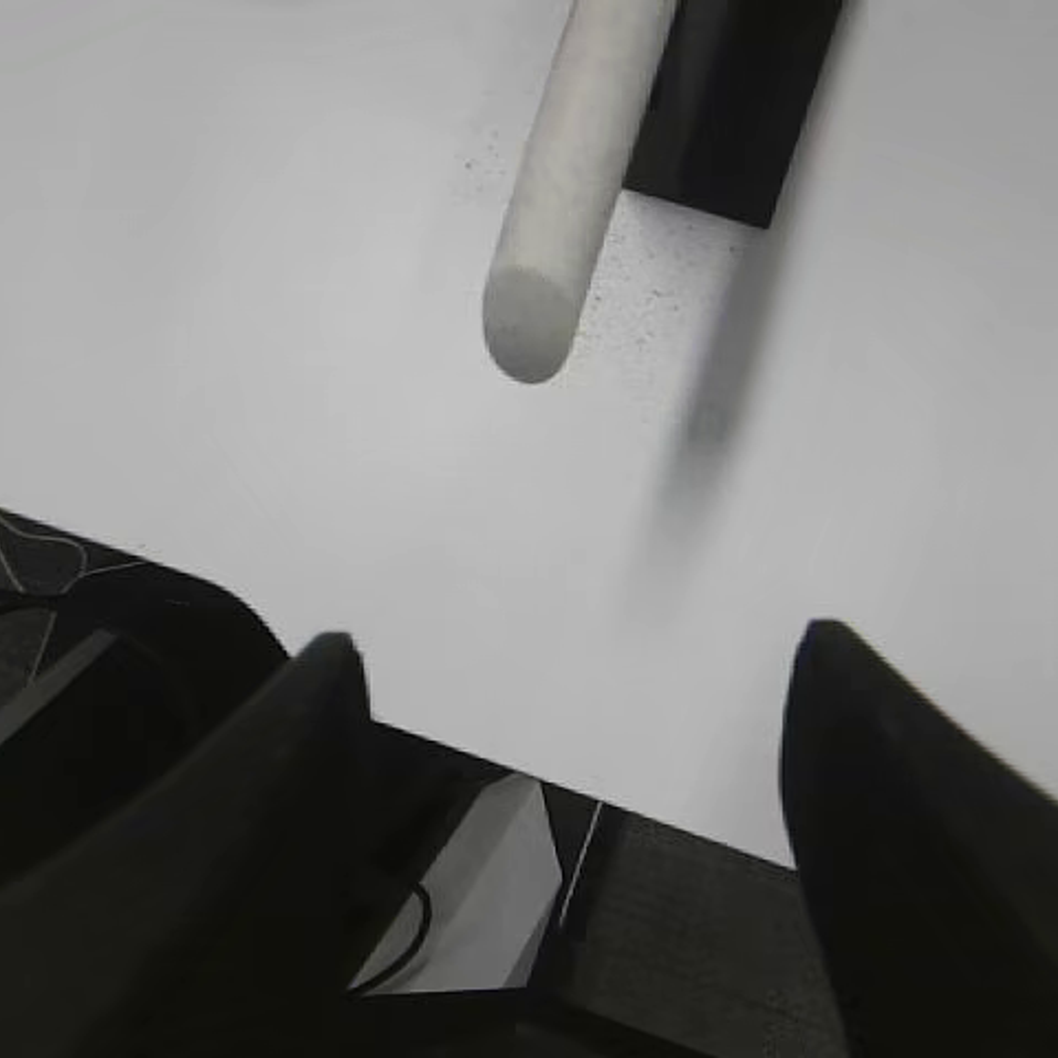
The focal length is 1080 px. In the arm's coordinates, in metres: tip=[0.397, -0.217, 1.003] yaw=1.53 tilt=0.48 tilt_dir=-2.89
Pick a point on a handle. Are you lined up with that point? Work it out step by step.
Handle: pixel (613, 38)
Where the gripper would land: (670, 592)
Offset right in the image ≈ -0.003 m
Offset up in the image ≈ 0.109 m
Image right, in the arm's axes = (cos(yaw), sin(yaw)) = (cos(1.53), sin(1.53)) = (0.041, 0.999)
Image up, in the arm's axes = (-sin(yaw), cos(yaw)) = (-0.999, 0.041)
Move = offset right × image right + offset up × image up = -0.003 × (0.041, 0.999) + 0.109 × (-0.999, 0.041) = (-0.109, 0.001) m
New position = tip + move = (0.397, -0.217) + (-0.109, 0.001) = (0.288, -0.216) m
Length of the move = √((-0.109)² + 0.001²) = 0.109 m
Lined up (within 0.02 m)? 0.109 ≥ 0.02, so no
